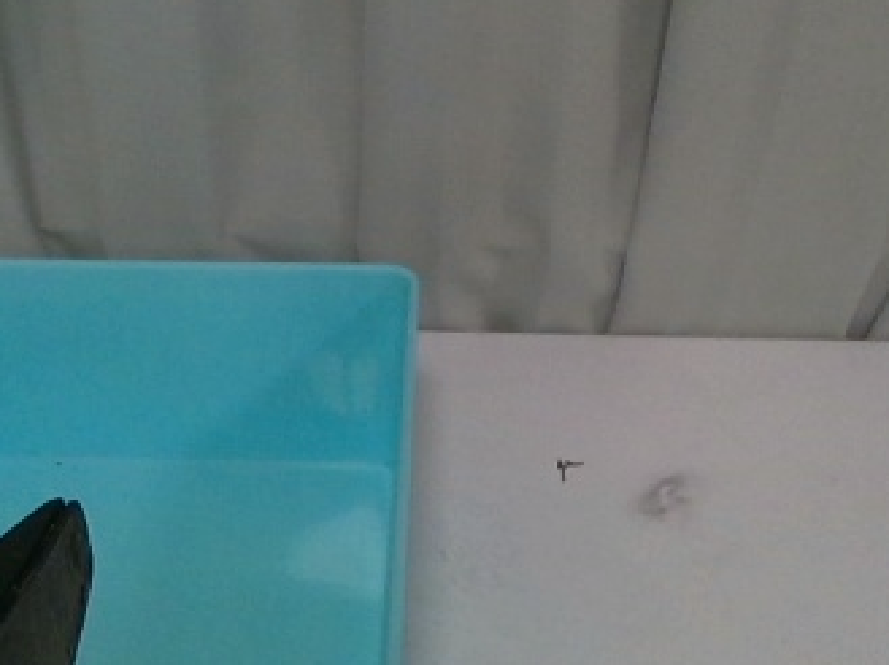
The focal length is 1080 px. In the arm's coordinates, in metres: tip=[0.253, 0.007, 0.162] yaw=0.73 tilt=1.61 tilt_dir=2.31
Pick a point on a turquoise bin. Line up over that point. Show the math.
Turquoise bin: pixel (214, 406)
Going straight down, the gripper lands: below the image
Gap right in the image ≈ -0.091 m
Gap up in the image ≈ 0.318 m
Image right, in the arm's axes = (cos(yaw), sin(yaw)) = (cos(0.73), sin(0.73)) = (0.745, 0.667)
Image up, in the arm's axes = (-sin(yaw), cos(yaw)) = (-0.667, 0.745)
Move = gap right * image right + gap up * image up = -0.091 * (0.745, 0.667) + 0.318 * (-0.667, 0.745) = (-0.280, 0.176) m
New position = tip + move = (0.253, 0.007) + (-0.280, 0.176) = (-0.027, 0.183) m
Length of the move = sqrt((-0.280)^2 + 0.176^2) = 0.331 m
Lined up before the move (within 0.02 m)? 0.331 >= 0.02, so no
